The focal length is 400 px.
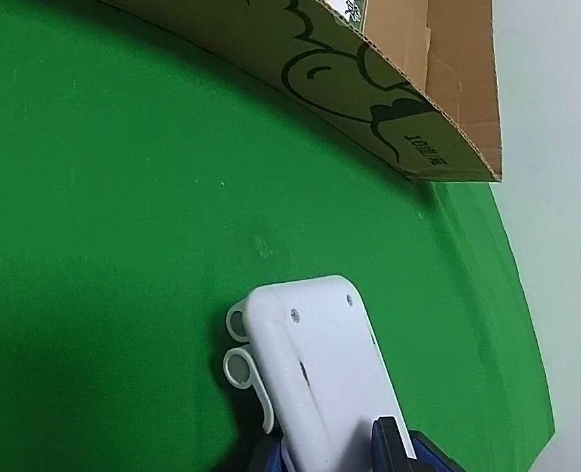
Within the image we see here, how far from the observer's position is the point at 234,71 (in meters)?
0.180

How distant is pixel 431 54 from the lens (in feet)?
1.047

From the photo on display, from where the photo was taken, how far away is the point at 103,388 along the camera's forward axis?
0.091 metres

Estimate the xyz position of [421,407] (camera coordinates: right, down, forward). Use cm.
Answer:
(7.4, 9.5, 20.2)

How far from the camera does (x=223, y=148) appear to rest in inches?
6.21

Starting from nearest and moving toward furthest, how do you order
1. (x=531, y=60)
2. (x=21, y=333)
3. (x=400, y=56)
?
(x=21, y=333) < (x=400, y=56) < (x=531, y=60)

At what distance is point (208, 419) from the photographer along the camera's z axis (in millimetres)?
109

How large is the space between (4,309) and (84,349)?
2.4 centimetres

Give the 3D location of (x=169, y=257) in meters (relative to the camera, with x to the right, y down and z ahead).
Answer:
(-0.038, 0.006, 0.122)

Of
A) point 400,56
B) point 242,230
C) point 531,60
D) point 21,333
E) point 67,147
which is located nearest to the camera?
point 21,333

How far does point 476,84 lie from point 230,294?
26.2cm

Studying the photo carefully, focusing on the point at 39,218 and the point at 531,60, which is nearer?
the point at 39,218

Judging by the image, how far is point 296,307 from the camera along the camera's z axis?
113 mm

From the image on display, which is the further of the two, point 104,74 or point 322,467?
point 104,74

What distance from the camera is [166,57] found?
15.1cm

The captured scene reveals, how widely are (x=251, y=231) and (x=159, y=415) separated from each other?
78 mm

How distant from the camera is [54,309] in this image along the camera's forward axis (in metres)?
0.090

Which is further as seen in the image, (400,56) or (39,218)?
(400,56)

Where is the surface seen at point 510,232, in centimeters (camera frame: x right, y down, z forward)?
(39.9, -2.3, 65.9)

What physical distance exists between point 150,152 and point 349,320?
8.9 cm

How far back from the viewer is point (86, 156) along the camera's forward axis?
112mm

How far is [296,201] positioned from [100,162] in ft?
0.295

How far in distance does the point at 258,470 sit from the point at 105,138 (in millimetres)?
109
